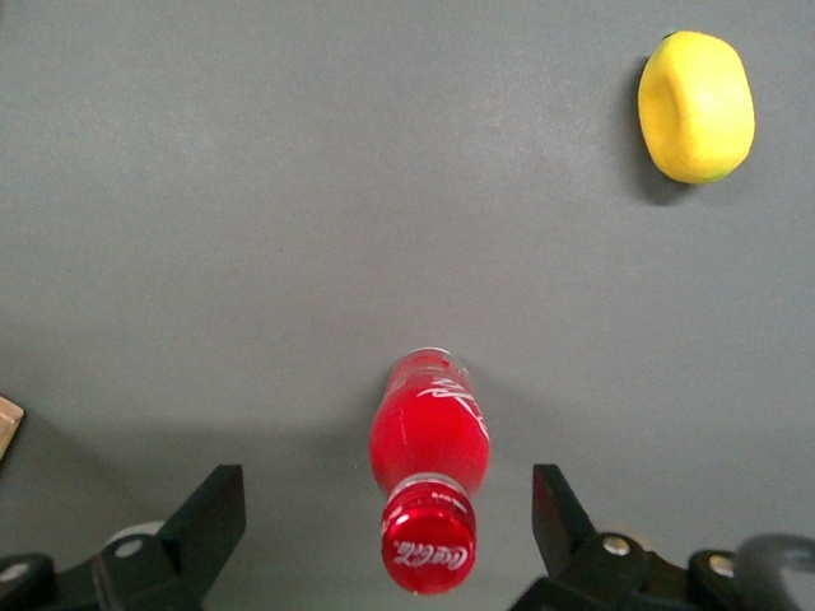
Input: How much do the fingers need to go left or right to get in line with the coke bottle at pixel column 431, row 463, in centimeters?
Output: Right: 1.6 cm
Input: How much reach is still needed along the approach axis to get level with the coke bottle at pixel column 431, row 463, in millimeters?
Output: 24 mm
